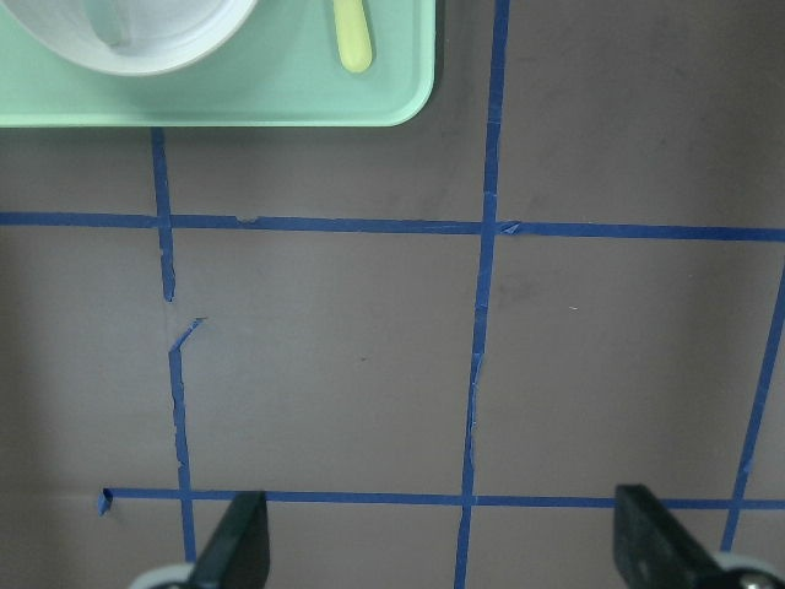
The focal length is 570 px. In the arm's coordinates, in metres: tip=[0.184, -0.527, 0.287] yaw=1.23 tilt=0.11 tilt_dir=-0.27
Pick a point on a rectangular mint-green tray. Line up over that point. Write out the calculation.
Rectangular mint-green tray: pixel (276, 76)
Going straight down, the gripper lands at: (410, 293)
Gap right in the picture ~ -0.089 m
Gap up in the picture ~ 0.159 m
Picture right, in the arm's axes = (cos(yaw), sin(yaw)) = (cos(1.23), sin(1.23)) = (0.334, 0.942)
Picture up, in the arm's axes = (-sin(yaw), cos(yaw)) = (-0.942, 0.334)
Move = gap right * picture right + gap up * picture up = -0.089 * (0.334, 0.942) + 0.159 * (-0.942, 0.334) = (-0.180, -0.031) m
New position = tip + move = (0.184, -0.527) + (-0.180, -0.031) = (0.004, -0.558) m
Length of the move = sqrt((-0.180)**2 + (-0.031)**2) = 0.183 m
Lined up before moving (within 0.02 m)? 0.183 >= 0.02, so no
